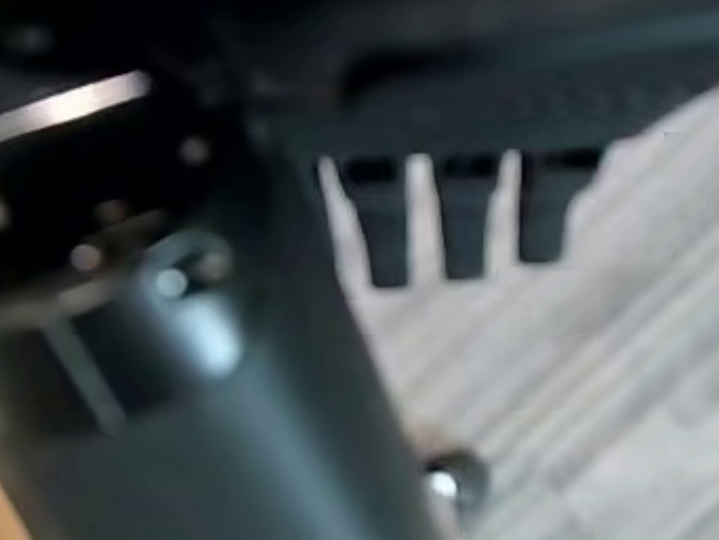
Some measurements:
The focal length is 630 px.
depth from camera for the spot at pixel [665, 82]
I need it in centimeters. 5.7 cm from the camera.
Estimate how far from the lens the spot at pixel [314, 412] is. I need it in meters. Its depth is about 0.068 m.
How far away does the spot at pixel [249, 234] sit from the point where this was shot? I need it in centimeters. Its depth is about 6.4 cm.
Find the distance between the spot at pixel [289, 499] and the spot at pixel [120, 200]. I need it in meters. The distance is about 0.034 m.
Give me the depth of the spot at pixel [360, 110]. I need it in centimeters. It's about 6.3 cm away.
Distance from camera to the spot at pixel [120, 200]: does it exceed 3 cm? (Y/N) Y.
